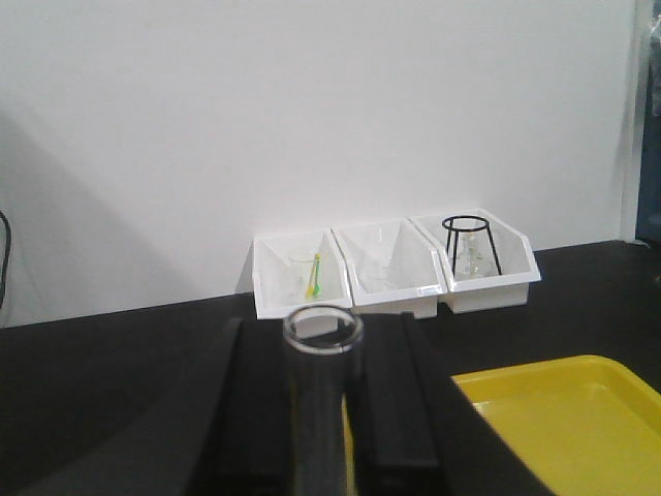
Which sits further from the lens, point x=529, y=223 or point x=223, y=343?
point x=529, y=223
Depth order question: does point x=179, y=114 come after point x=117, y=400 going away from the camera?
Yes.
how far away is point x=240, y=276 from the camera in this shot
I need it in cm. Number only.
101.5
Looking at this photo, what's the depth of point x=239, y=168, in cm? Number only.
95.2
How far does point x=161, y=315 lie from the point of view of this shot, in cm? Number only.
96.4
